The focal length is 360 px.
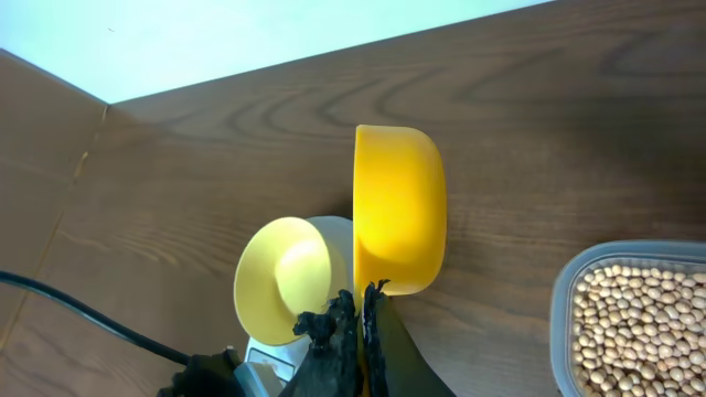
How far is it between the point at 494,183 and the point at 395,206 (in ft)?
0.896

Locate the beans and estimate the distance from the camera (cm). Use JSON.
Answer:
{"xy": [646, 320], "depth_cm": 22.1}

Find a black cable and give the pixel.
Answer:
[89,314]

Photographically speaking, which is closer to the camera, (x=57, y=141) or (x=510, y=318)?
(x=510, y=318)

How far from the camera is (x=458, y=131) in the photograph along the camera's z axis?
386mm

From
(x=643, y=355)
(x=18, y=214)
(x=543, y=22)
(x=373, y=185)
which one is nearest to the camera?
(x=373, y=185)

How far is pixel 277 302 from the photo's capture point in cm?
37.8

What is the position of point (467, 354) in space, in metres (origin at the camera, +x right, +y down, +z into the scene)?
(0.102, 0.138, 0.310)

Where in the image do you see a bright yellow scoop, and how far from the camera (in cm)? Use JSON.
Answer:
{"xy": [399, 210], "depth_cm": 10.7}

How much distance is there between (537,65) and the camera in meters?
0.367

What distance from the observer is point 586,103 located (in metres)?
0.330

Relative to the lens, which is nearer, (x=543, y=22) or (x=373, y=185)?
(x=373, y=185)

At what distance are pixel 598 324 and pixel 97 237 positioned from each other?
2.693 ft

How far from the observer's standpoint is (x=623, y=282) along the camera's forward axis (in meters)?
0.231

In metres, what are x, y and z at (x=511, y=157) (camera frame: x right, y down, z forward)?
(0.158, -0.039, 0.349)

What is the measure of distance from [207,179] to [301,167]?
0.638 ft

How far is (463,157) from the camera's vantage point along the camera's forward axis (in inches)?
14.69

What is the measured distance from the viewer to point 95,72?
0.760 m

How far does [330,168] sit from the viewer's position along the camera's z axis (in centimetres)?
46.0

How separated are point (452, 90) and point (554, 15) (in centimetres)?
12.7
